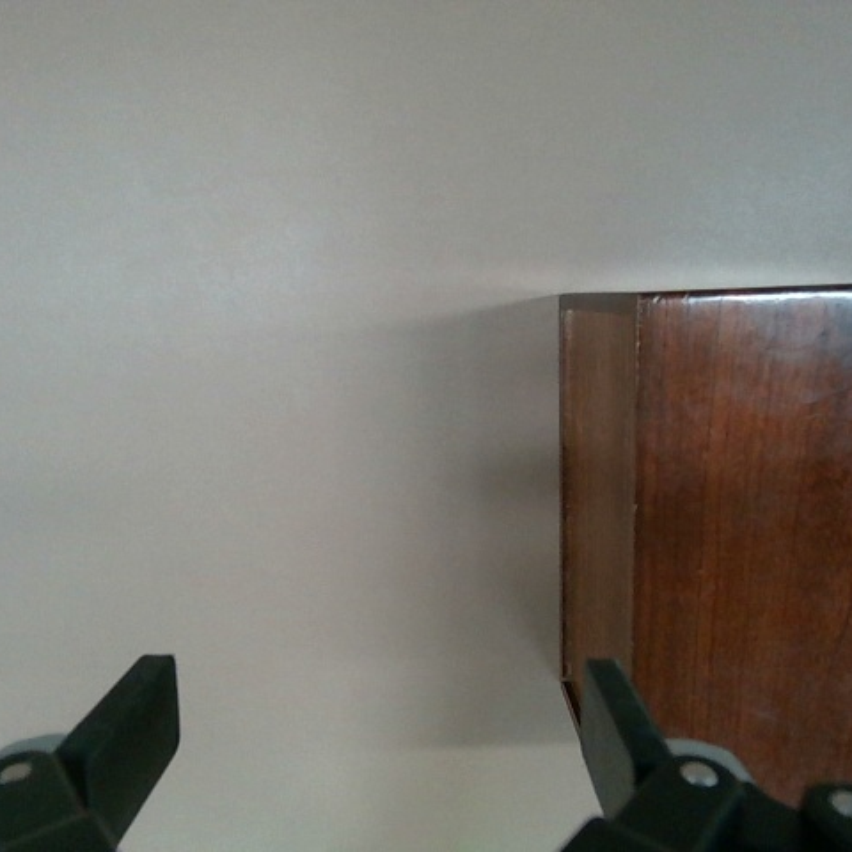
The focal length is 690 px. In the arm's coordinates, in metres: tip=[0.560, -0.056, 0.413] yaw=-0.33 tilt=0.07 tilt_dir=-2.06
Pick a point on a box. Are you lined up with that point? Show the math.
Box: at (808, 533)
Where the gripper would land: (416, 428)
Offset right in the image: about 0.219 m
Offset up in the image: about -0.031 m
Image right, in the arm's axes = (cos(yaw), sin(yaw)) = (cos(-0.33), sin(-0.33)) = (0.946, -0.324)
Image up, in the arm's axes = (-sin(yaw), cos(yaw)) = (0.324, 0.946)
Move = offset right * image right + offset up * image up = 0.219 * (0.946, -0.324) + (-0.031) * (0.324, 0.946) = (0.197, -0.100) m
Target = tip + move = (0.560, -0.056) + (0.197, -0.100) = (0.757, -0.156) m
Length of the move = sqrt(0.197^2 + (-0.100)^2) = 0.221 m
Lined up (within 0.02 m)? 0.221 >= 0.02, so no
